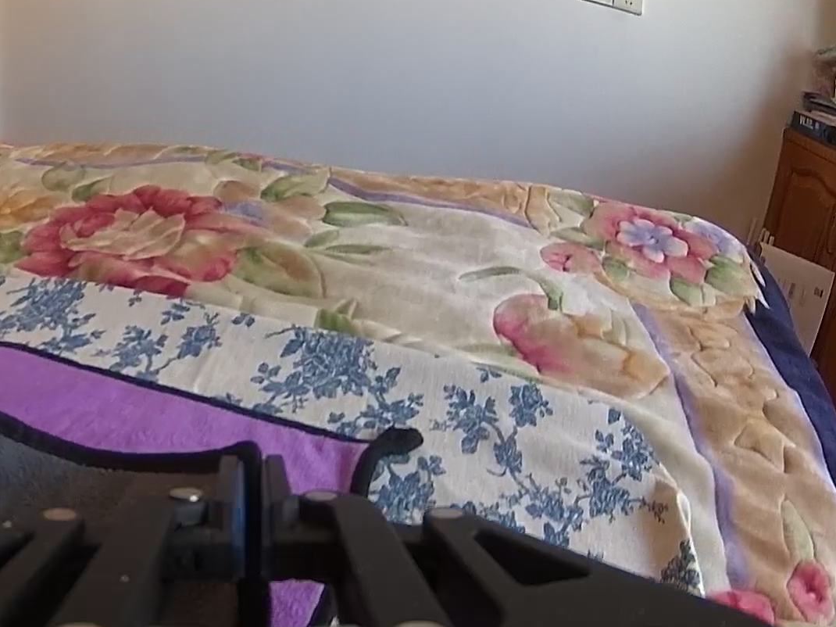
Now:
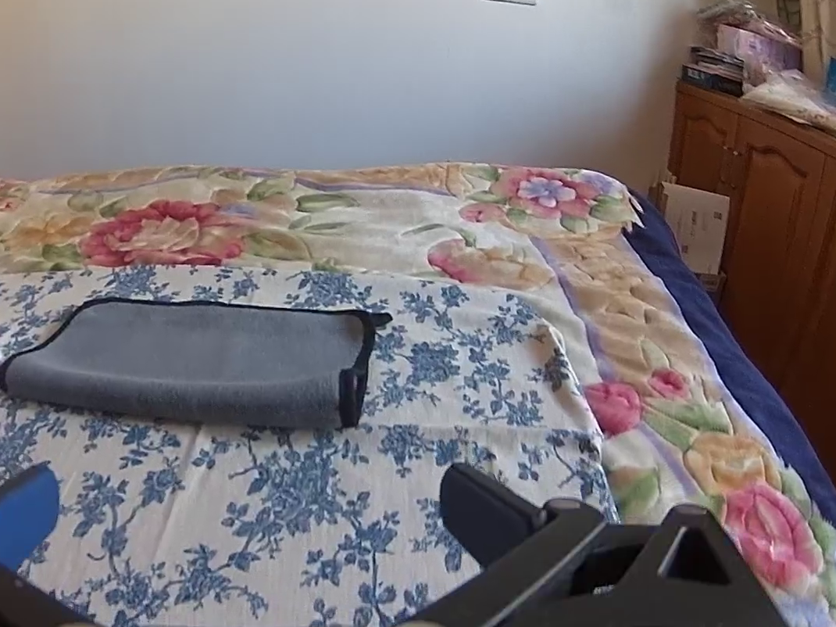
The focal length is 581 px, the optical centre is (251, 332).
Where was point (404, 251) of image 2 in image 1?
[461, 304]
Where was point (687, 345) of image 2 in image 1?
[833, 514]
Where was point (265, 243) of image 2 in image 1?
[265, 263]
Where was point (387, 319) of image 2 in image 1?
[413, 441]
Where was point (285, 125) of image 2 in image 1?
[339, 116]
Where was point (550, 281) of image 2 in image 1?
[663, 382]
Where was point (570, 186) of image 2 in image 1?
[682, 237]
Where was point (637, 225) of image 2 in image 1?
[760, 304]
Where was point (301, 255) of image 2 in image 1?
[310, 288]
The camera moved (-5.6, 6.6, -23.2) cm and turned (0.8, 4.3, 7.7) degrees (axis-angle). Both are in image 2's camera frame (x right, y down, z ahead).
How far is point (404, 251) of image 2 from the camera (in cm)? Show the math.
Same point in image 1: (461, 304)
Lens distortion: too large to triangulate
Depth by eye ≈ 72.4 cm
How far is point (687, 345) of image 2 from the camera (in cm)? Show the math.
Same point in image 1: (833, 514)
Lens distortion: too large to triangulate
Depth by eye ≈ 50.2 cm
